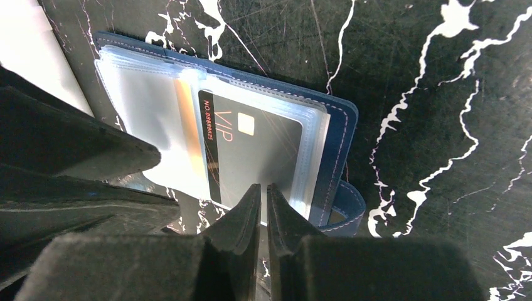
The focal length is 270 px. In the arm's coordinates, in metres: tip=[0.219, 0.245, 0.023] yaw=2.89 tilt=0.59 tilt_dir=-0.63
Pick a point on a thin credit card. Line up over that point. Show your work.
Thin credit card: at (251, 137)
Going straight down, the gripper lands at: (265, 184)
Gap right in the picture ~ -0.007 m
Gap up in the picture ~ 0.029 m
Picture right, in the arm's axes = (cos(yaw), sin(yaw)) = (cos(2.89), sin(2.89)) = (-0.969, 0.249)
Picture up, in the arm's axes = (-sin(yaw), cos(yaw)) = (-0.249, -0.969)
Move = gap right * picture right + gap up * picture up = -0.007 * (-0.969, 0.249) + 0.029 * (-0.249, -0.969) = (0.000, -0.030) m
Target = tip + move = (0.219, 0.245) + (0.000, -0.030) = (0.219, 0.215) m
Length of the move = sqrt(0.000**2 + (-0.030)**2) = 0.030 m
Lined up before moving (within 0.02 m)? 0.030 >= 0.02, so no
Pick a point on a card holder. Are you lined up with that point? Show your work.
Card holder: at (342, 112)
Going straight down, the gripper lands at: (265, 184)
Gap right in the picture ~ 0.034 m
Gap up in the picture ~ 0.053 m
Picture right, in the arm's axes = (cos(yaw), sin(yaw)) = (cos(2.89), sin(2.89)) = (-0.969, 0.249)
Picture up, in the arm's axes = (-sin(yaw), cos(yaw)) = (-0.249, -0.969)
Move = gap right * picture right + gap up * picture up = 0.034 * (-0.969, 0.249) + 0.053 * (-0.249, -0.969) = (-0.046, -0.043) m
Target = tip + move = (0.219, 0.245) + (-0.046, -0.043) = (0.173, 0.202) m
Length of the move = sqrt((-0.046)**2 + (-0.043)**2) = 0.063 m
Lined up (within 0.02 m)? 0.063 >= 0.02, so no
